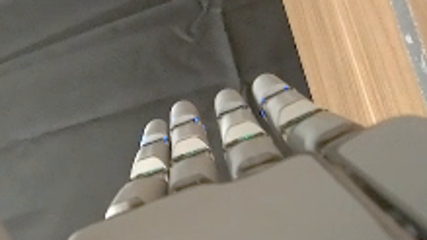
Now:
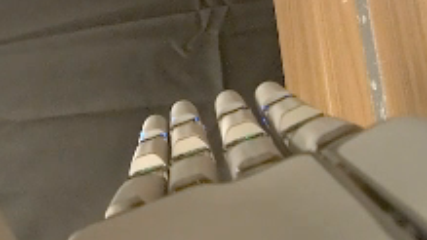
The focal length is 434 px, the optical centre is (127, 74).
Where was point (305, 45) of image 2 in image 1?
[316, 8]
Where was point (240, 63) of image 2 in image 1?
[249, 37]
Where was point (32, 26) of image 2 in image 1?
[28, 39]
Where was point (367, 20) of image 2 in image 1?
out of view
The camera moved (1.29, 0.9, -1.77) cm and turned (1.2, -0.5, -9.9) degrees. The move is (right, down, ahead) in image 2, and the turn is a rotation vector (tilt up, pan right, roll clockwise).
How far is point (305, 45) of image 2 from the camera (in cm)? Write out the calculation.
Match in image 1: (316, 8)
Lens distortion: small, but non-square pixels can throw off triangulation
Depth by eye ≈ 41.4 cm
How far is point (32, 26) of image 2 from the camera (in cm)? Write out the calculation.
Match in image 1: (28, 39)
Lens distortion: small
Without the rotation = (28, 39) rotated by (-1.2, 0.5, 9.9) degrees = (39, 32)
Parallax in x = 39 - 32 = 7 px, too small to triangulate
Depth by eye ≈ 60.5 cm
